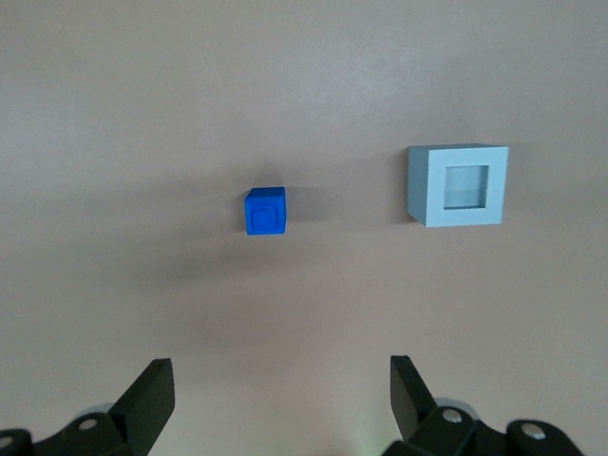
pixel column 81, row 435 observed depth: 9.2 cm
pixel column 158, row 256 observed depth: 51.6 cm
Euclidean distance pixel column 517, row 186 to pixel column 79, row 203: 60.1 cm
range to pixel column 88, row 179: 48.5 cm
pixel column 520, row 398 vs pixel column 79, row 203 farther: Pixel column 520, row 398
